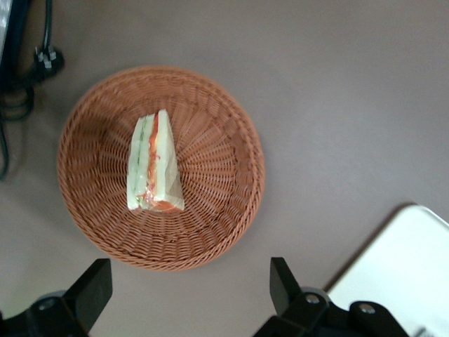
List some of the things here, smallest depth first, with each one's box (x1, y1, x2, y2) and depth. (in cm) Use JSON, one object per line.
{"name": "wrapped sandwich", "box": [127, 110, 185, 212], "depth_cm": 32.9}
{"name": "brown wicker basket", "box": [58, 67, 265, 270], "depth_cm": 42.1}
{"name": "white tray", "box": [328, 206, 449, 337], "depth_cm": 45.3}

